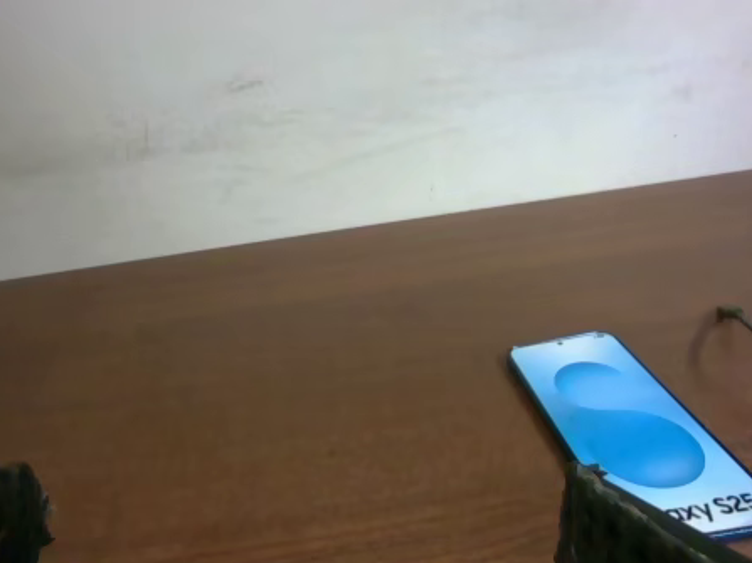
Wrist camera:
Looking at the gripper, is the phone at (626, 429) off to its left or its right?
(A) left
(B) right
(B)
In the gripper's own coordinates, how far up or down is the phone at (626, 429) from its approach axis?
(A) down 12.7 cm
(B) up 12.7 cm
(A)
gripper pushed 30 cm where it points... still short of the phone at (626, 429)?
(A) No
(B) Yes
(A)
